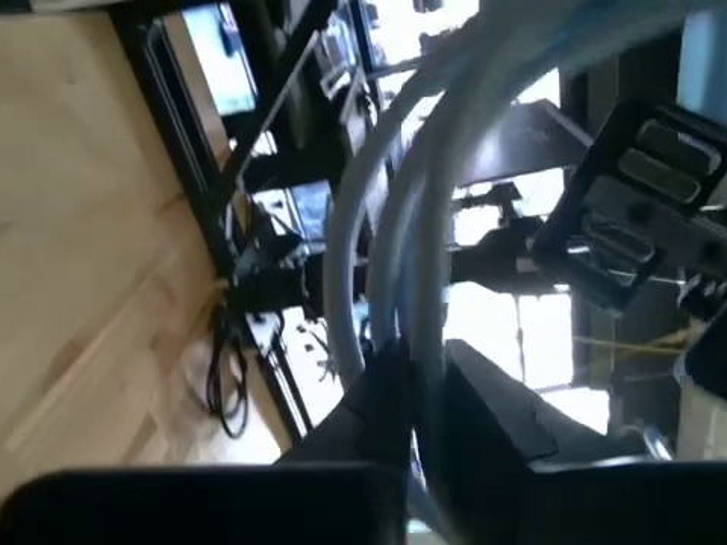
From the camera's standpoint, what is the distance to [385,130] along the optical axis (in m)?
0.105

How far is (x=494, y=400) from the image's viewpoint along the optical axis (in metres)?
0.074

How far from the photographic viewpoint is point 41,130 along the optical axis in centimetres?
38.2

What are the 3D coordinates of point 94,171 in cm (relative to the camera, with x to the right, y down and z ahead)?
(-23.3, -8.8, 43.6)

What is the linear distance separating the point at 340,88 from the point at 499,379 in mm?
1057

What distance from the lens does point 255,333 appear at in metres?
0.660

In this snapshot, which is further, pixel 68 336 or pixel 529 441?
pixel 68 336

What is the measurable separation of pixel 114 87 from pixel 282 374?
1.424ft

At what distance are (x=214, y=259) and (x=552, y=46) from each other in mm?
581

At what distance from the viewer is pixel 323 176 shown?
953mm

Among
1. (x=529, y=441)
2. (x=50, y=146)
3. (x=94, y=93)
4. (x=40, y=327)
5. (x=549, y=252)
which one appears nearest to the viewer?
(x=529, y=441)

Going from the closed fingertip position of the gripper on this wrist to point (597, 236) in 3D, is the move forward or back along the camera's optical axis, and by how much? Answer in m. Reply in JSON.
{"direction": "forward", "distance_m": 0.035}

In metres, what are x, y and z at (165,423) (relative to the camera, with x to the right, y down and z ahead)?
(-0.184, 0.141, 0.464)

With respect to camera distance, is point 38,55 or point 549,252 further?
point 38,55

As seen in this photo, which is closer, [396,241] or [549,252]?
[396,241]

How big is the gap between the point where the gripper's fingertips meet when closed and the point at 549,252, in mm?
62

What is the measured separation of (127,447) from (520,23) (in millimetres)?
435

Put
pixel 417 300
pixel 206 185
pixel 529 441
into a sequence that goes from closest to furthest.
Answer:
pixel 529 441
pixel 417 300
pixel 206 185

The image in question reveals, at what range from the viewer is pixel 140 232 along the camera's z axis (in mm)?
484

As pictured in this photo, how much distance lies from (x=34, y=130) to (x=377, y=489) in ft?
1.437

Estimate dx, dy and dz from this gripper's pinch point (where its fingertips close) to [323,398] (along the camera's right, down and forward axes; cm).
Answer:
(-8.9, 21.7, 81.2)

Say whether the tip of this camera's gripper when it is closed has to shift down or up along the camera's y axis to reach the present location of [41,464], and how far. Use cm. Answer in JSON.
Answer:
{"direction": "down", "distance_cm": 10.6}

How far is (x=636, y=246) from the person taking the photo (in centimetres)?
14.0

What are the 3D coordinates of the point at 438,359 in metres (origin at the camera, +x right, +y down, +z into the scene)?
(0.014, 0.016, 0.091)

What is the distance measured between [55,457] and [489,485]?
0.361 m

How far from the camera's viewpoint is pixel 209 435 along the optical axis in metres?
0.534

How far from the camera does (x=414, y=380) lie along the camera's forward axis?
0.290 feet
